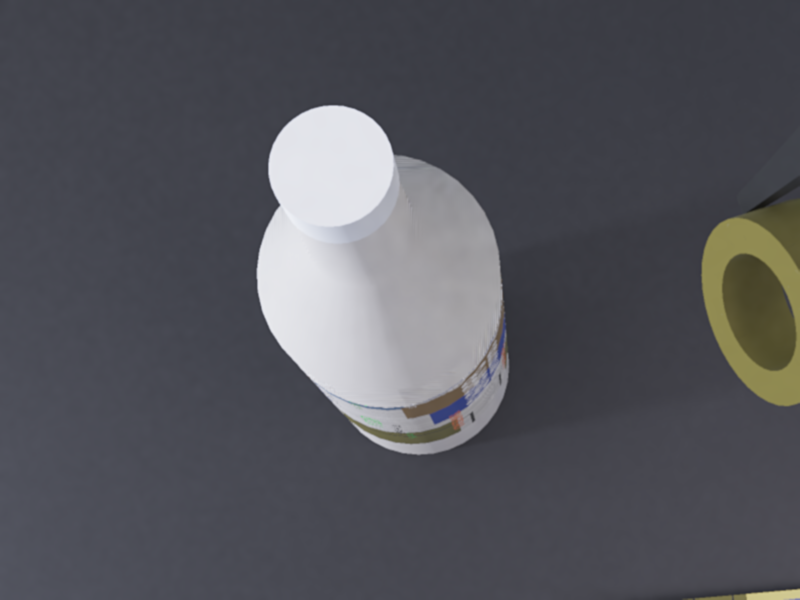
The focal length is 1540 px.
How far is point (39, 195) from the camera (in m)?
0.693
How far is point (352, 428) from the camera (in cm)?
66.0
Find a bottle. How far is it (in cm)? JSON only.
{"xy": [383, 284], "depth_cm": 42.9}
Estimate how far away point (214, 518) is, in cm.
65.7
